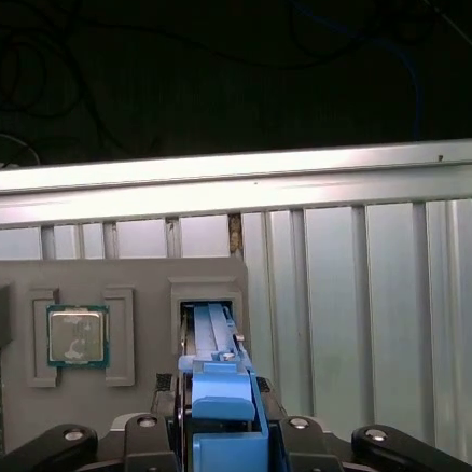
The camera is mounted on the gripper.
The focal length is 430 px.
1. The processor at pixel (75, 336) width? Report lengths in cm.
3.5
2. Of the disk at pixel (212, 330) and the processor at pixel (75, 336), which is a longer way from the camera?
processor
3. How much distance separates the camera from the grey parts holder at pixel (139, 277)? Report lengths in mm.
265
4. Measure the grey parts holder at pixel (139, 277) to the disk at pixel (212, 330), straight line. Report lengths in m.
0.090
